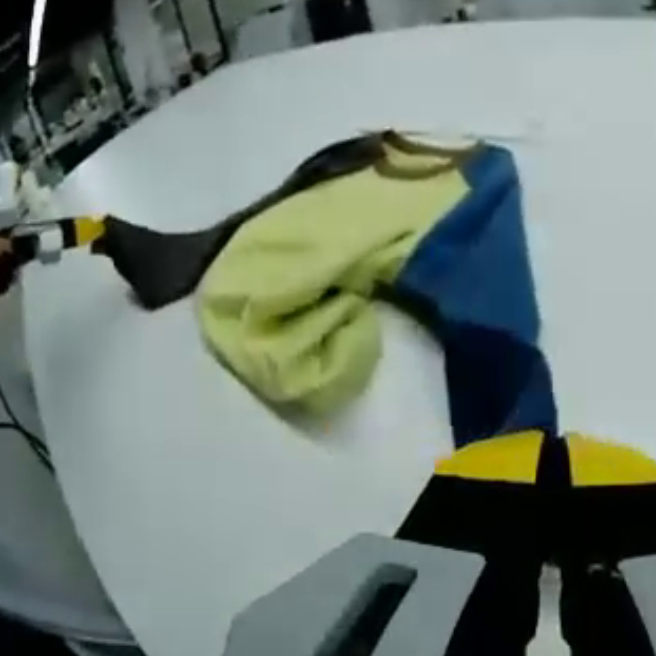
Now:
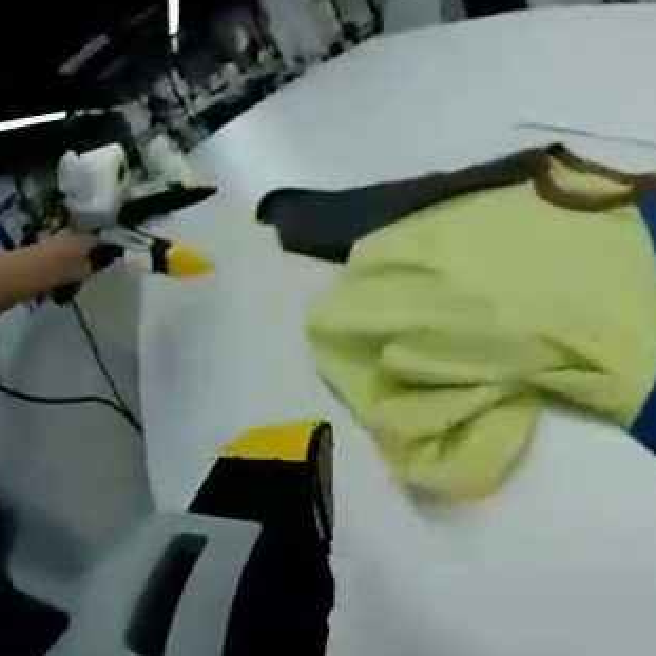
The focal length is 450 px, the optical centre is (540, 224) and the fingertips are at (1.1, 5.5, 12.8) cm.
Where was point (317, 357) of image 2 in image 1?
[202, 324]
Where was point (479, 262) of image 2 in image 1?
[331, 226]
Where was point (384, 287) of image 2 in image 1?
[254, 257]
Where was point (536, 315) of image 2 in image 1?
[377, 252]
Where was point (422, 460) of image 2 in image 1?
[301, 372]
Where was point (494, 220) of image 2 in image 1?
[343, 198]
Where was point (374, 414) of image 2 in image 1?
[252, 351]
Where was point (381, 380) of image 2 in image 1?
[255, 323]
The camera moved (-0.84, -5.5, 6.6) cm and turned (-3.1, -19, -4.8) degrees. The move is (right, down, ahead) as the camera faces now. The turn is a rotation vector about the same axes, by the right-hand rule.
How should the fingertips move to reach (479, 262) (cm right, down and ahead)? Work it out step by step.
Match in image 1: (331, 226)
Lens distortion: significant, but it mostly cancels in the depth
Corrected for the turn = (331, 226) rotated by (3.1, 19, 4.8) degrees = (495, 192)
Parallax in y = 192 - 262 = -70 px
Pixels from centre = 192 - 224 = -32 px
Depth = (focal length × move down - pixels from centre × move ahead) / parallax = (450 × (-5.5) - (-32) × 6.6) / (-70) = (-2475 - (-211.2)) / (-70) = -2263.8 / (-70) = 32.3 cm
Right of the camera = (x - centre x) × depth / focal length = (479 - 540) × 32.3 / 450 = -4.4 cm
Down from the camera = (y - centre y) × depth / focal length = (262 - 224) × 32.3 / 450 = 2.7 cm
From the fingertips = (right, down, depth) - fingertips = (-4.4, 2.7, 32.3) - (1.1, 5.5, 12.8) = (-5.5, -2.8, 19.5) cm
Between the fingers? no
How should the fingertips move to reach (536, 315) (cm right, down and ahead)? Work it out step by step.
Match in image 1: (377, 252)
Lens distortion: small
Corrected for the turn = (377, 252) rotated by (3.1, 19, 4.8) degrees = (532, 220)
Parallax in y = 220 - 315 = -95 px
Pixels from centre = 220 - 224 = -4 px
Depth = (focal length × move down - pixels from centre × move ahead) / parallax = (450 × (-5.5) - (-4) × 6.6) / (-95) = (-2475 - (-26.4)) / (-95) = -2448.6 / (-95) = 25.8 cm
Right of the camera = (x - centre x) × depth / focal length = (536 - 540) × 25.8 / 450 = -0.2 cm
Down from the camera = (y - centre y) × depth / focal length = (315 - 224) × 25.8 / 450 = 5.2 cm
From the fingertips = (right, down, depth) - fingertips = (-0.2, 5.2, 25.8) - (1.1, 5.5, 12.8) = (-1.3, -0.3, 13.0) cm
Between the fingers? no
